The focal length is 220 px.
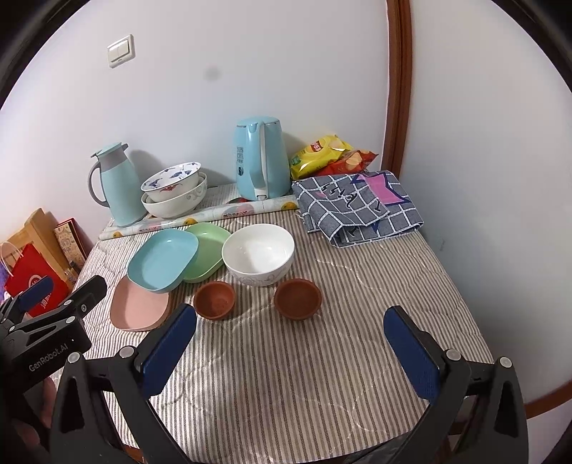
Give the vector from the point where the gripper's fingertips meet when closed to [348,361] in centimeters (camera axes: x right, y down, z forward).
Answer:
(8.0, 13.0, 14.4)

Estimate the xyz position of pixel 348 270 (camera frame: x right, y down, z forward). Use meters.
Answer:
(0.106, 0.050, 0.394)

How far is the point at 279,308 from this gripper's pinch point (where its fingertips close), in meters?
0.191

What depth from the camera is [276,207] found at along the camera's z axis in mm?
516

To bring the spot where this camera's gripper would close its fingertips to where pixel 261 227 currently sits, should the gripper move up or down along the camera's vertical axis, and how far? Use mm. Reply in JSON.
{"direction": "up", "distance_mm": 66}

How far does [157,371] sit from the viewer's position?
0.064 m

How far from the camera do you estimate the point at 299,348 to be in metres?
0.291

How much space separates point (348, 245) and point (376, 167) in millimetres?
427

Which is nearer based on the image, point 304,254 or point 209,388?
point 209,388

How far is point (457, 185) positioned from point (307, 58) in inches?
20.42

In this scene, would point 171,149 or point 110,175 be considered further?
point 171,149

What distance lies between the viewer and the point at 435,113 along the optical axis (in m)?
0.411

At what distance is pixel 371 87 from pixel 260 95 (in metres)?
0.337

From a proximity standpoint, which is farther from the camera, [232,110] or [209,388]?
[232,110]

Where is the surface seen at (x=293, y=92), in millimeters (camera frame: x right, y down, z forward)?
(7, -422, 511)

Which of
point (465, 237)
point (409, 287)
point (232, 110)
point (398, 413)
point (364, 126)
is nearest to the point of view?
point (398, 413)

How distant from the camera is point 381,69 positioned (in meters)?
0.470

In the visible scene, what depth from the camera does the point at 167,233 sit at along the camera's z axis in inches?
15.95

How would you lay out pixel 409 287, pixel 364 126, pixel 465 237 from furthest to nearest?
1. pixel 364 126
2. pixel 465 237
3. pixel 409 287

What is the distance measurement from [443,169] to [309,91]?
16.79 inches

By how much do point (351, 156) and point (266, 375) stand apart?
1.675 ft

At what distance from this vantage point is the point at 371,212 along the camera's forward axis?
0.461m

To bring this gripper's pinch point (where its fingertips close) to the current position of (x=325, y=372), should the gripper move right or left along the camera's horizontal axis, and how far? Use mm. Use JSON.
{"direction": "right", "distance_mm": 46}

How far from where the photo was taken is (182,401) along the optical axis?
22.5cm

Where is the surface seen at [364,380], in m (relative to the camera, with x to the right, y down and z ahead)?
(0.101, 0.189, 0.249)

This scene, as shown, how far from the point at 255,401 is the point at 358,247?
0.338 metres

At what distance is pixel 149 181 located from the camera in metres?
0.521
